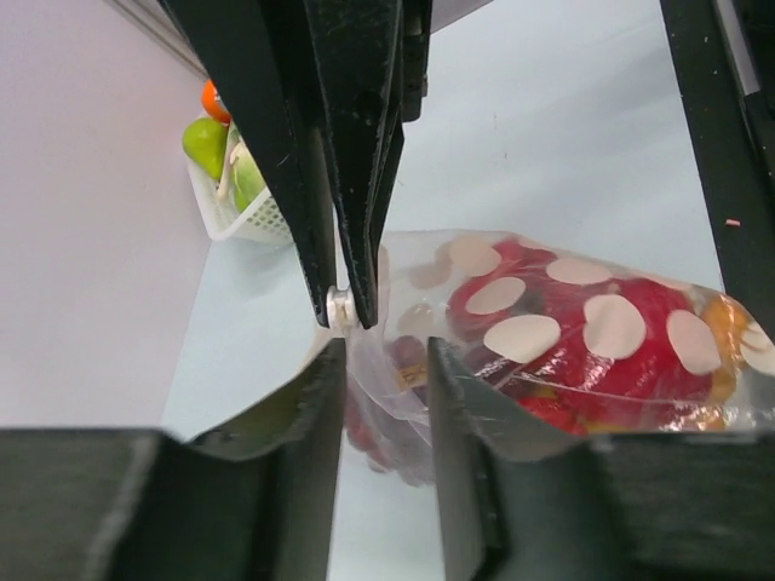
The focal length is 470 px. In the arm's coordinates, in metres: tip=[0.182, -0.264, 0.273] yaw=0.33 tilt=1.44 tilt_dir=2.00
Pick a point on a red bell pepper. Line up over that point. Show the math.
Red bell pepper: pixel (581, 351)
Where the gripper would land: (605, 470)
Gap right in the picture ≈ 0.039 m, ignoring height (the point only appears left of the landing spot because of the viewpoint)
Gap up in the picture ≈ 0.021 m
Picture right, in the arm's axes = (cos(yaw), sin(yaw)) = (cos(0.33), sin(0.33)) = (0.946, 0.324)
Picture up, in the arm's axes = (-sin(yaw), cos(yaw)) = (-0.324, 0.946)
Move = gap right · picture right + gap up · picture up = 0.039 · (0.946, 0.324) + 0.021 · (-0.324, 0.946) = (0.030, 0.033) m
Goal = tip + move = (0.182, -0.264) + (0.030, 0.033) = (0.212, -0.231) m
Distance to move = √(0.030² + 0.033²) = 0.045 m
Lined up already (within 0.02 m)? 0.045 ≥ 0.02, so no
